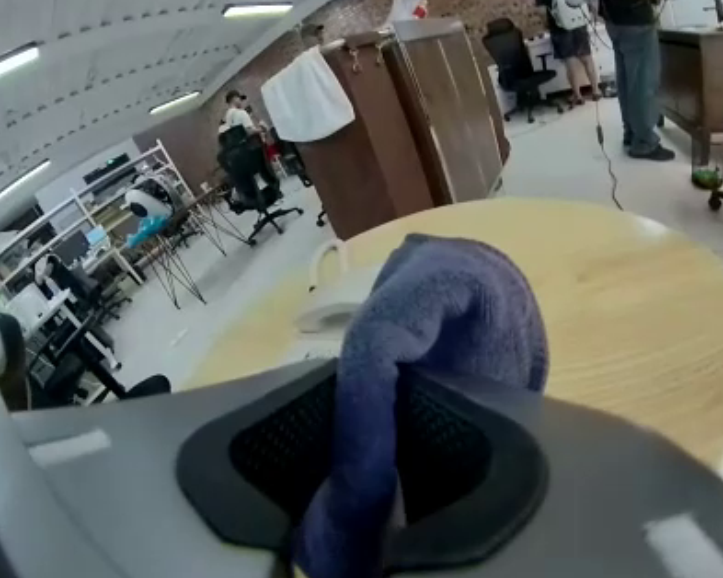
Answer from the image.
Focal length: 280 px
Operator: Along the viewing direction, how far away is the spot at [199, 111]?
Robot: 422 cm.
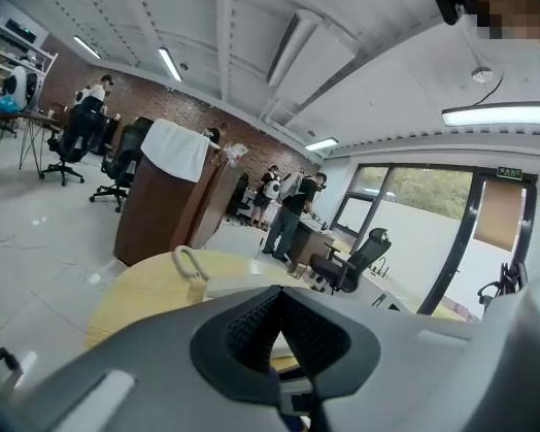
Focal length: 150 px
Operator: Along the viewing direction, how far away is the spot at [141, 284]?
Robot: 23 cm.
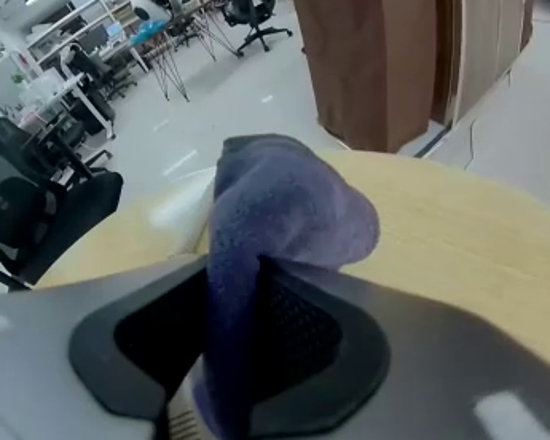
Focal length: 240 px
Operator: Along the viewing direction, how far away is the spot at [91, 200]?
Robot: 80 cm.
